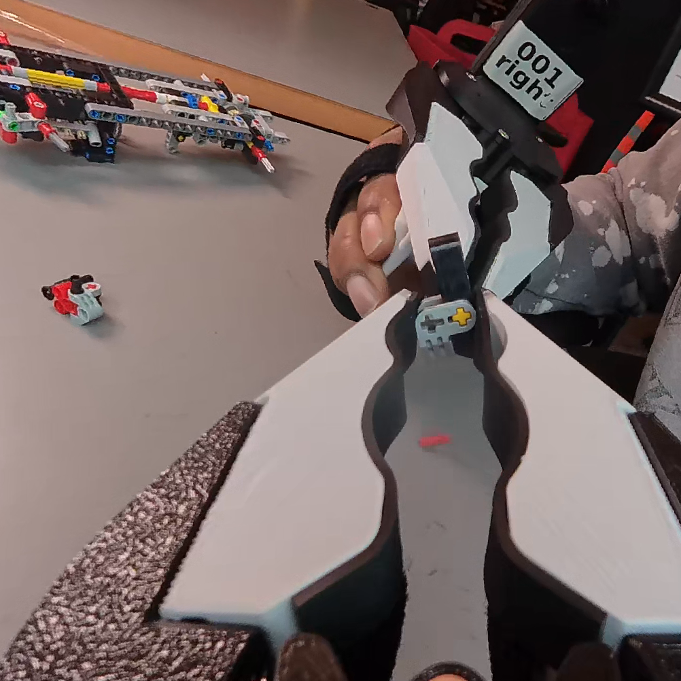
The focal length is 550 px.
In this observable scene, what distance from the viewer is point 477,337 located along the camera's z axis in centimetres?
13.7

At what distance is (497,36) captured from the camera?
24.3 centimetres

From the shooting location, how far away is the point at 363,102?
2.215 ft

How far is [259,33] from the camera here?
0.814 m

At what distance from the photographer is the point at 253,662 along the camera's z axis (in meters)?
0.063

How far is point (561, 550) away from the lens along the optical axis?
66 millimetres

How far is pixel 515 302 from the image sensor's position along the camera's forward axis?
15.04 inches

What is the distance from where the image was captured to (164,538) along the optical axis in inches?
3.05
